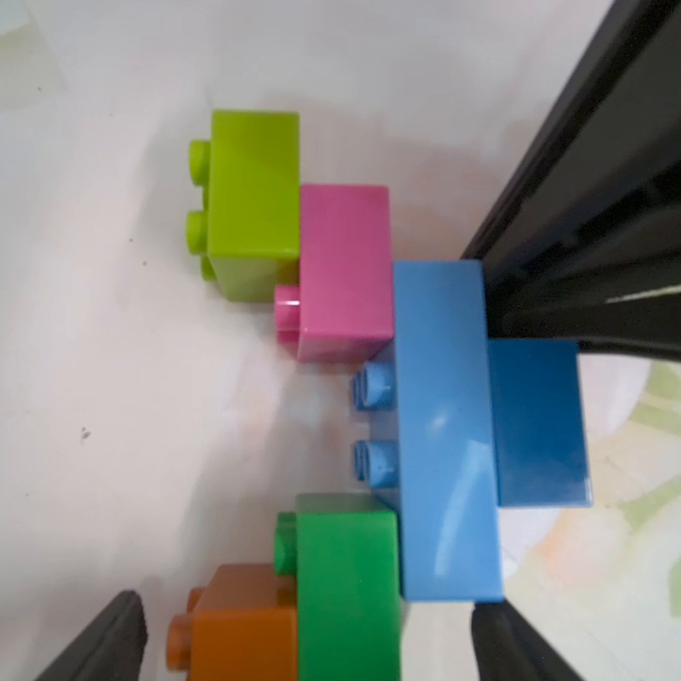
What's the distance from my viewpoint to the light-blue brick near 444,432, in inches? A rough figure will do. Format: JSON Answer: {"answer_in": 4}
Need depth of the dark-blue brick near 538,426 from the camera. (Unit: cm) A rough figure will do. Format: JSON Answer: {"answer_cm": 9}
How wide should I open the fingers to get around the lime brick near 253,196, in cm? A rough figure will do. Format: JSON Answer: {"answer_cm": 2}
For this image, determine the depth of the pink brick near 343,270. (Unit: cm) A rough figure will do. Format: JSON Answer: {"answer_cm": 10}
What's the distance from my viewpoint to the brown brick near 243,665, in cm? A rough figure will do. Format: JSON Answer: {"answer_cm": 8}
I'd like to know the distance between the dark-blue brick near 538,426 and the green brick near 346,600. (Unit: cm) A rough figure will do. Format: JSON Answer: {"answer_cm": 5}
